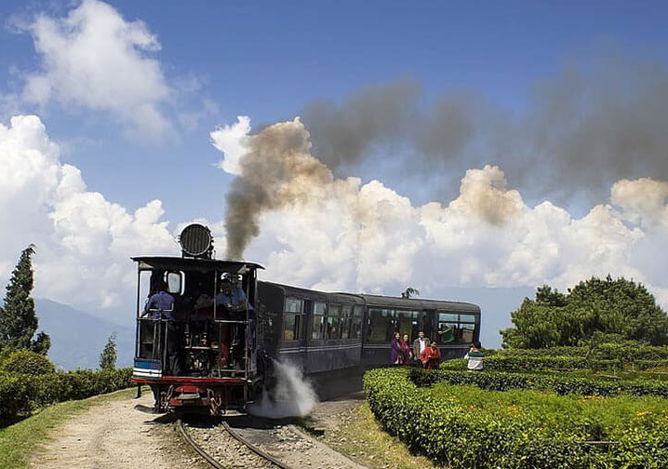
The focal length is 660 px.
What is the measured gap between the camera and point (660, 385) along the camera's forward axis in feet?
64.0

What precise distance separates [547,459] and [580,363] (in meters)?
25.9

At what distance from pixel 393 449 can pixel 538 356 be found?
25074mm

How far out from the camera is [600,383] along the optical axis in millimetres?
19734

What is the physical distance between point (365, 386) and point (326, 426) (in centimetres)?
208

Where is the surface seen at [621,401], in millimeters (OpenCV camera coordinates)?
(6306, 3664, 14549)

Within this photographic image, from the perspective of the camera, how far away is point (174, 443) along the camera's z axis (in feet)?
45.9

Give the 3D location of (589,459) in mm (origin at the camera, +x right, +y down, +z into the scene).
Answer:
(3492, 3077, 9066)

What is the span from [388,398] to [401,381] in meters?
1.61

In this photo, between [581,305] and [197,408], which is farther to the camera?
[581,305]

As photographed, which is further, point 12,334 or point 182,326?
point 12,334

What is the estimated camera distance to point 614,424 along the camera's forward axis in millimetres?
11001

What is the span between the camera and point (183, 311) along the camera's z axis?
16394 mm

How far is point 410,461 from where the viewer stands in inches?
505

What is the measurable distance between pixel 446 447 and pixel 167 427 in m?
7.19

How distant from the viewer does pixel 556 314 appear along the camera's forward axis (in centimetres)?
4820

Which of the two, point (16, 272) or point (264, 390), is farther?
point (16, 272)

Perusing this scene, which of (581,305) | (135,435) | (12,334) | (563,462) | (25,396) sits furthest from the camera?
(581,305)

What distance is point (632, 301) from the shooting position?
67.5m

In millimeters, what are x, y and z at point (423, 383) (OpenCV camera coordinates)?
(2782, 4640, 20496)

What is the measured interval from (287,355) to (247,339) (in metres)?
5.71

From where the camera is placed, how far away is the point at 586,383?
19868mm

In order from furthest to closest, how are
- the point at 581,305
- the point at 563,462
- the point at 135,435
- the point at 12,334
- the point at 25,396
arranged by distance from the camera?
the point at 581,305 → the point at 12,334 → the point at 25,396 → the point at 135,435 → the point at 563,462
